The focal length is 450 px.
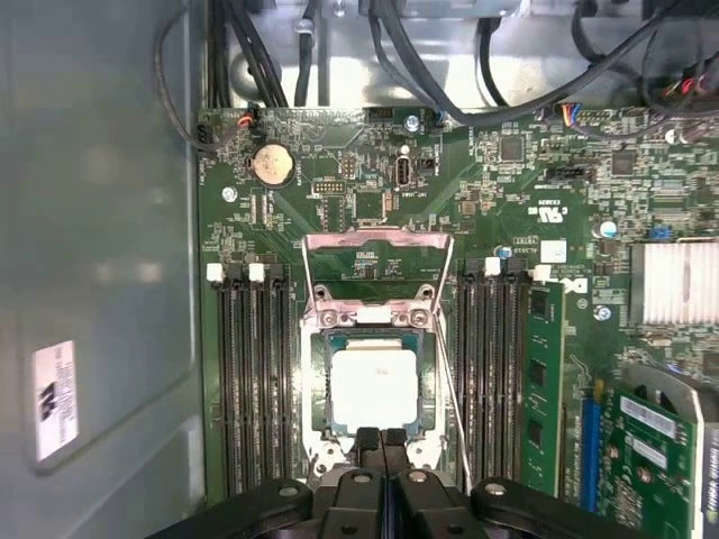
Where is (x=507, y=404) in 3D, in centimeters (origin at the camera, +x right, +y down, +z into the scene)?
(7.9, 6.8, 23.3)

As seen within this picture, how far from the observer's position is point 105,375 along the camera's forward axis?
15.0cm

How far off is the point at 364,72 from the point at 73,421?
208mm

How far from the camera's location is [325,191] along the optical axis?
230 millimetres

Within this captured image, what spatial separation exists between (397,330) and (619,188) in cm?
13.8

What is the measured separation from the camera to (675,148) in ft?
0.752

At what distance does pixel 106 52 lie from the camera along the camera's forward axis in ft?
0.482

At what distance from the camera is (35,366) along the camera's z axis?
11.8 cm

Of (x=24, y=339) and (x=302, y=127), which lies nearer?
(x=24, y=339)

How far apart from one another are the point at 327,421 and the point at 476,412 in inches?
3.10

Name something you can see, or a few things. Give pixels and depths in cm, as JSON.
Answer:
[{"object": "grey case wall", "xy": [102, 225], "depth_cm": 14.9}, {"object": "thin locking lever", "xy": [455, 402], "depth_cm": 23.2}, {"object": "green memory stick", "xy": [542, 383], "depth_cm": 21.2}, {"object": "cpu cover", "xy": [379, 236], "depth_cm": 23.0}]

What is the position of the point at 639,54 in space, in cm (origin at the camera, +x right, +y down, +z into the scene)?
(14.4, -11.2, 22.4)

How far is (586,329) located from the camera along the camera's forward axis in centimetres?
23.4

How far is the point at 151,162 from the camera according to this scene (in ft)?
0.602

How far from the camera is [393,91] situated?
241 millimetres

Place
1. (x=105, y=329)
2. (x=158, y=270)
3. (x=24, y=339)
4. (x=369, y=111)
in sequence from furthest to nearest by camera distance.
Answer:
(x=369, y=111), (x=158, y=270), (x=105, y=329), (x=24, y=339)

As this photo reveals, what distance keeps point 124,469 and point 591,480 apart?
222 mm

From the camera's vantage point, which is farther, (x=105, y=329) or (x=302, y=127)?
(x=302, y=127)
